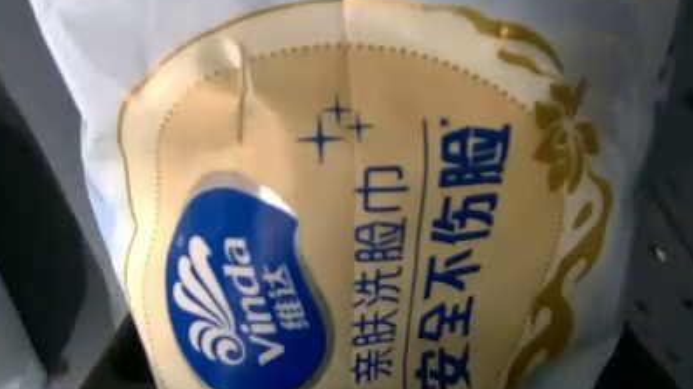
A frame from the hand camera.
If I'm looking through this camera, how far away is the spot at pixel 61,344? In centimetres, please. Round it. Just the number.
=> 21
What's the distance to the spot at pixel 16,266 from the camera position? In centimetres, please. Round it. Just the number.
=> 22
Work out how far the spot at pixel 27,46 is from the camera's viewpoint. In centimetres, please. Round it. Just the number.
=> 24
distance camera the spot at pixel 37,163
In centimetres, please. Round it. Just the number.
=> 23
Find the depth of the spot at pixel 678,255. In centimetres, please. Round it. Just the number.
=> 23
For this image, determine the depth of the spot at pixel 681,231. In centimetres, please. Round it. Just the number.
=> 22
